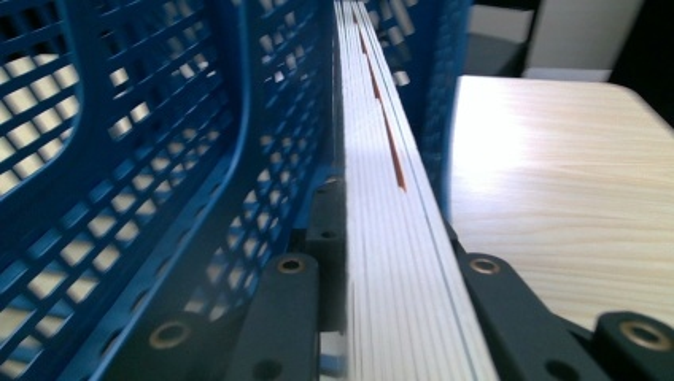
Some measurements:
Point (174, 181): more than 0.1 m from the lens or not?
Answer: Yes
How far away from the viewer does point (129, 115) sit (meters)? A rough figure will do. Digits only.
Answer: 0.19
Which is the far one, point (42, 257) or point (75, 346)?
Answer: point (75, 346)
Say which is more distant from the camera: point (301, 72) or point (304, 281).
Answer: point (301, 72)
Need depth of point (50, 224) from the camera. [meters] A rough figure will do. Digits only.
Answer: 0.15
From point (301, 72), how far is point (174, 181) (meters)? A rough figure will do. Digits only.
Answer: 0.12
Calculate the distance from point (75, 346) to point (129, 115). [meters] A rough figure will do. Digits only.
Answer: 0.12
